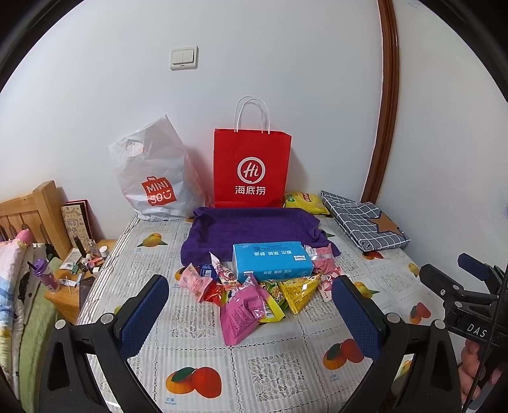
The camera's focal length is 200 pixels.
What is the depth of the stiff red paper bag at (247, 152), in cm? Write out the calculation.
Physical size ≈ 22.4 cm
Edge pixels: (213, 152), (289, 152)
Size in pixels = 289 − 213 = 76 px
Distance from the camera = focal length × physical size ÷ size in pixels = 200 × 22.4 ÷ 76 = 58.9 cm
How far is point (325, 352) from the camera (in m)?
0.253
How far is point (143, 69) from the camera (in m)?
0.422
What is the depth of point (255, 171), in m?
0.579
